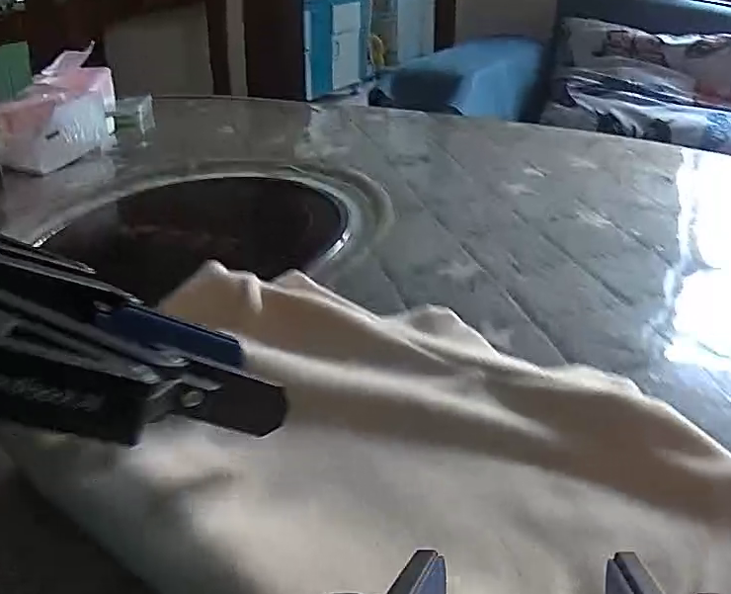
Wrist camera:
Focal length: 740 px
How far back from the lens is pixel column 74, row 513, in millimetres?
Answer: Approximately 238 millimetres.
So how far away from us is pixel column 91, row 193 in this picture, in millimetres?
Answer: I'd estimate 604 millimetres.
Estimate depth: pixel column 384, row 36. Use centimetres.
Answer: It's about 445.8 centimetres away.
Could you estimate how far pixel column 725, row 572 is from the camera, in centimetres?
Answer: It's roughly 17.8 centimetres from the lens.
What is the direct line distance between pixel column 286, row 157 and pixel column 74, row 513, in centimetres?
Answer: Just about 44.0 centimetres.
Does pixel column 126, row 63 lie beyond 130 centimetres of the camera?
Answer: yes
